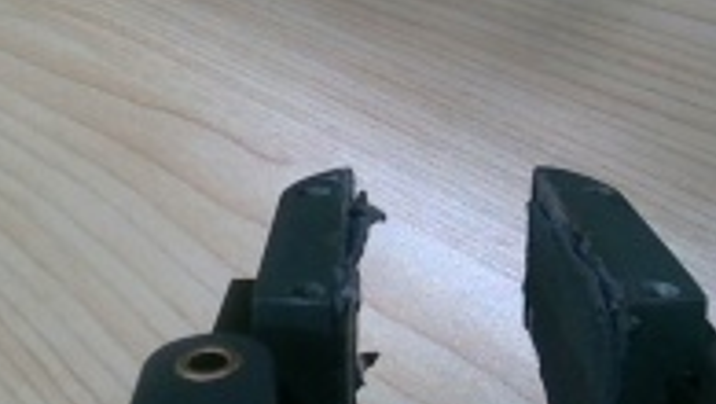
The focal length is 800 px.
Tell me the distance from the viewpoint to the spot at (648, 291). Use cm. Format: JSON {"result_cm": 7.2}
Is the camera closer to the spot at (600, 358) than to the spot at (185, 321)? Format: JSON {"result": true}
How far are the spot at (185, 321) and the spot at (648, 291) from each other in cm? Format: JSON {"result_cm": 13.0}
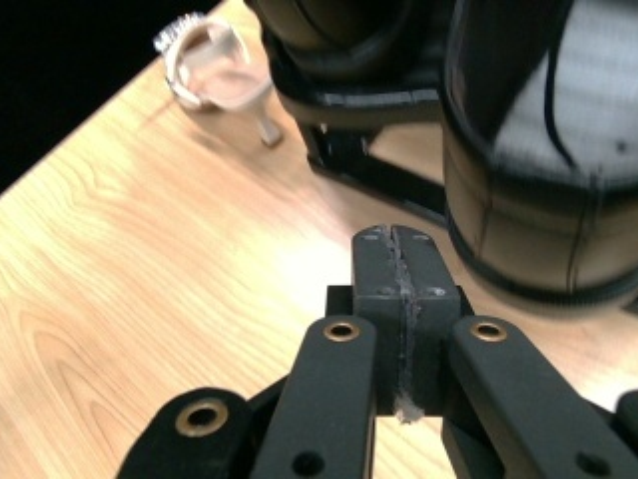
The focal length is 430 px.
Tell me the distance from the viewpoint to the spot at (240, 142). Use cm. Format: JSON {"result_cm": 40.3}
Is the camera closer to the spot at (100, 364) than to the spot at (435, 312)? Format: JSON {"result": false}
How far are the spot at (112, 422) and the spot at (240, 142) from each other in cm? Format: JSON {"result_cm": 24.4}
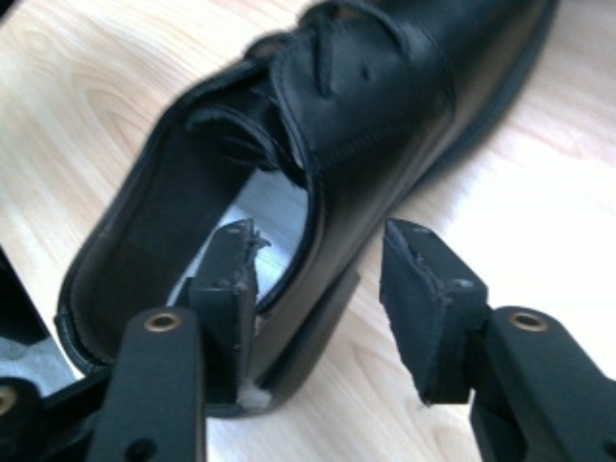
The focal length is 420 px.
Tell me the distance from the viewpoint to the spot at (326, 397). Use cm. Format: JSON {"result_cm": 19.0}
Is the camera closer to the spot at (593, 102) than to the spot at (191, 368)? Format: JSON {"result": false}
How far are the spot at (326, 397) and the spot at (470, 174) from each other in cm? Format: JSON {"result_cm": 12.3}
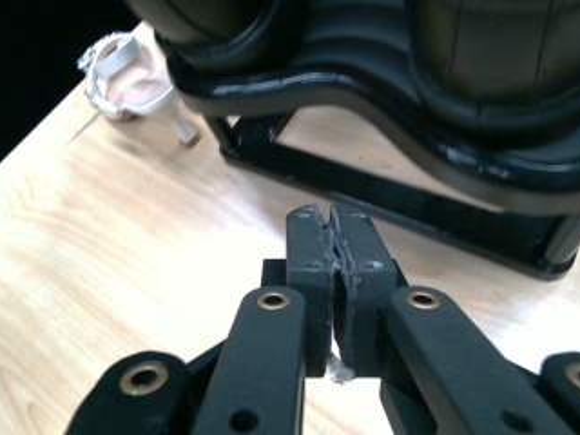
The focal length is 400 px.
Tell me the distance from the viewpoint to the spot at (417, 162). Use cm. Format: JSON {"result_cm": 18.3}
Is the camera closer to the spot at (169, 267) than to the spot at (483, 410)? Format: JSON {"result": false}
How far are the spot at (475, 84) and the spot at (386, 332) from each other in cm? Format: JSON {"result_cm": 10.9}
